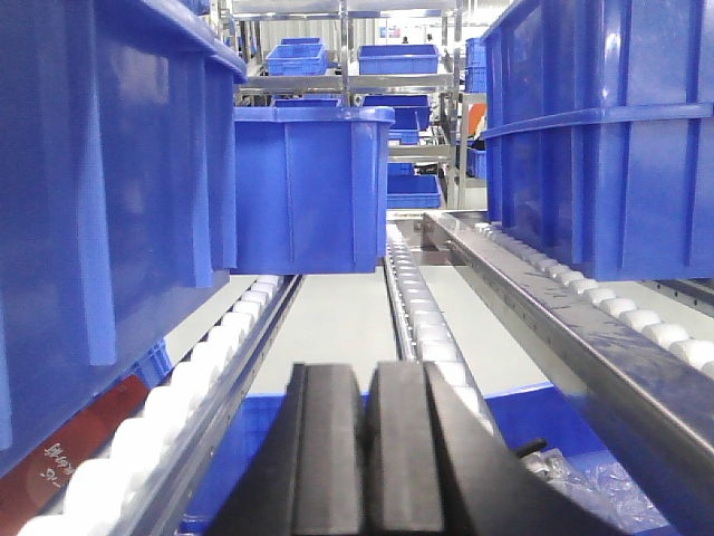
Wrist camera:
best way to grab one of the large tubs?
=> Grip it firmly by the rim and keep it level.
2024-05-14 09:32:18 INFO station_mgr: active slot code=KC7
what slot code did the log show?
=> The log shows slot code KC7.
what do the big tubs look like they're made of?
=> They look like molded plastic.
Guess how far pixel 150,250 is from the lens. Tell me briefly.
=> Estimated at 310 mm.
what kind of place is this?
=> It looks like a storage or warehouse area with racks and roller tracks.
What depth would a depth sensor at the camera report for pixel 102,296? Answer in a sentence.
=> I'd estimate 222 mm.
